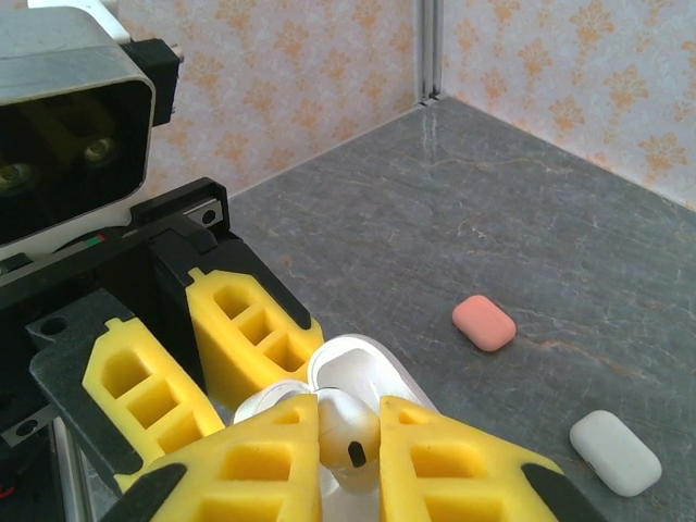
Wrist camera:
Prompt: How far does the white earbud located at (x=350, y=436) lie from the point of view of this shot?
Options: 1.1 inches | 1.9 inches | 3.3 inches
Response: 3.3 inches

Prompt: Camera distance of point (x=276, y=54)?
Options: 61.6 inches | 25.6 inches | 39.7 inches
Response: 25.6 inches

Prompt: Length of the straight line joining point (x=276, y=54) and the coral-pink case located at (x=484, y=322)?
Options: 95.9 inches | 43.7 inches | 19.9 inches | 210.4 inches
Response: 19.9 inches

Prompt: Where along the depth axis is the coral-pink case located at (x=484, y=322), counting from the camera?
Options: 32.4 inches | 16.5 inches
Response: 16.5 inches

Prompt: Are the camera and point (x=56, y=73) separated by more than 2 inches?
Options: Yes | No
Response: Yes

Prompt: farther from camera: point (x=342, y=219) or point (x=420, y=89)?
Options: point (x=420, y=89) | point (x=342, y=219)
Response: point (x=420, y=89)

